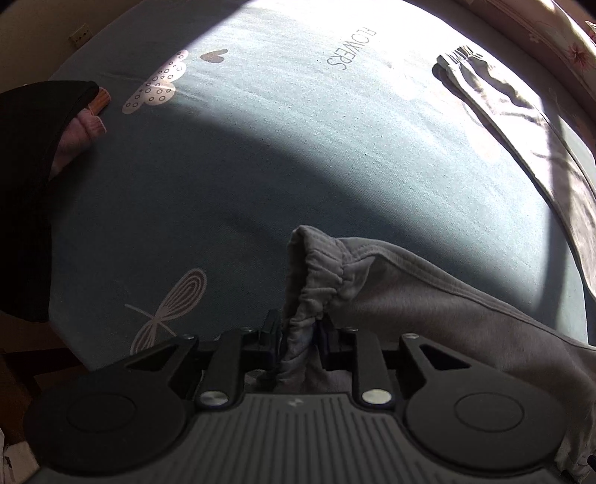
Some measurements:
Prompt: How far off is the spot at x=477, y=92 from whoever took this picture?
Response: Approx. 0.329m

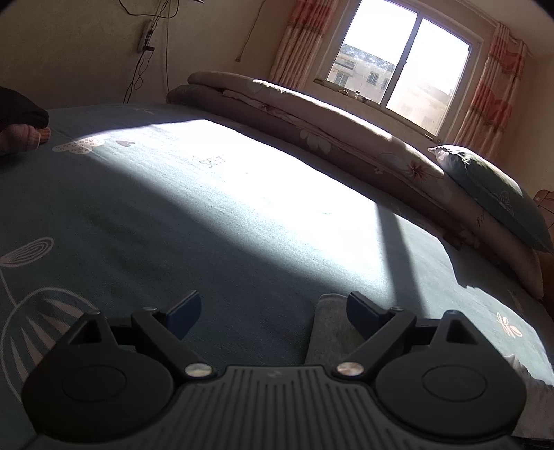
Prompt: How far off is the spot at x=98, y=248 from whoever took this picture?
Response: Approx. 0.203m

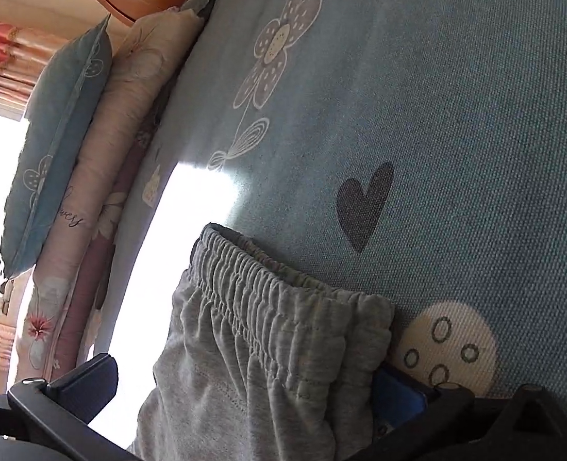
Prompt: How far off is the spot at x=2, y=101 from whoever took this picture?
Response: Approx. 1.911m

